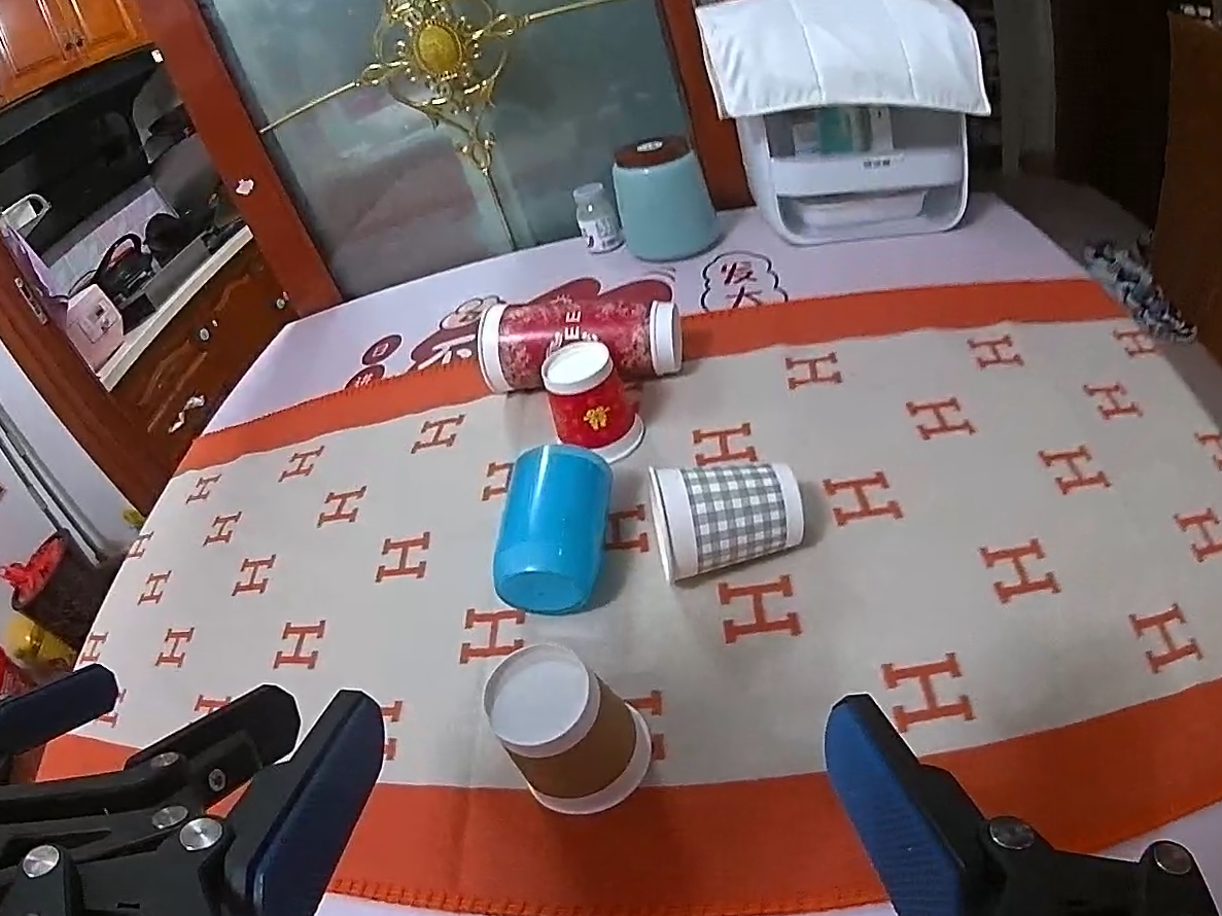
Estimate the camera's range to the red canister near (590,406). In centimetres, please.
~49.9 cm
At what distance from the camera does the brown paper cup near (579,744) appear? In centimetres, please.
~30.1 cm
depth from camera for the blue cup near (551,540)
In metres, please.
~0.416 m
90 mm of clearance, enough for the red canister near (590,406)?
Yep
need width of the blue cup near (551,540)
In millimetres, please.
~72 mm
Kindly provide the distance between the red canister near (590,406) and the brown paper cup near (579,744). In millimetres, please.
~288 mm
